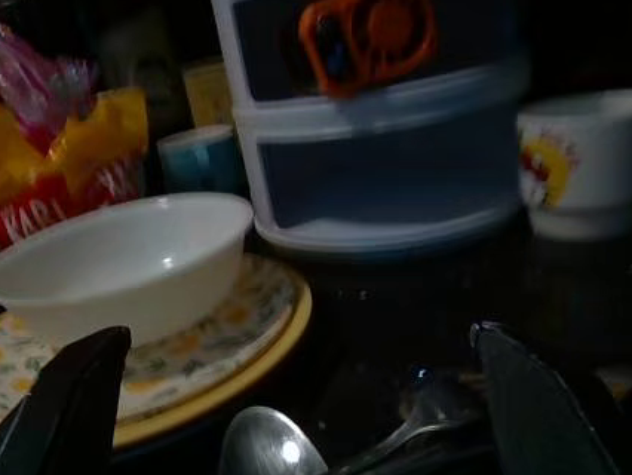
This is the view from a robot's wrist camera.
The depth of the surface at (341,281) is 43cm.
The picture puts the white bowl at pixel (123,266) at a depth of 40cm.
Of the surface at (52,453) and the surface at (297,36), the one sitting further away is the surface at (297,36).
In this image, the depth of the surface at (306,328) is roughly 30cm.
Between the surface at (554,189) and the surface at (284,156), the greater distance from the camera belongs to the surface at (284,156).
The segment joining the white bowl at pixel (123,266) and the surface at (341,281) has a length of 15cm.
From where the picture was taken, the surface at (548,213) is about 42cm away.
